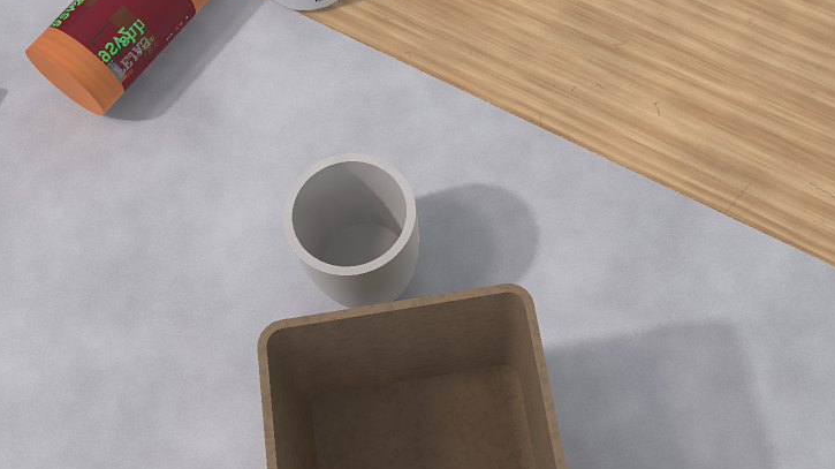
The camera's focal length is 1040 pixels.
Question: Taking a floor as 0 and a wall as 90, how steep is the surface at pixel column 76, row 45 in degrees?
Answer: 16 degrees

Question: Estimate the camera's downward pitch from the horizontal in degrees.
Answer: 67 degrees

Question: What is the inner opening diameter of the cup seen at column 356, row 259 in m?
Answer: 0.048m

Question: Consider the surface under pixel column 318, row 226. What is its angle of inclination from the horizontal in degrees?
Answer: 84 degrees

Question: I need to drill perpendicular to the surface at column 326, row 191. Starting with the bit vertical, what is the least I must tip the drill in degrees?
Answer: 88 degrees

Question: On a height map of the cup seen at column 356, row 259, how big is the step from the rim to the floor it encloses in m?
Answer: 0.057m

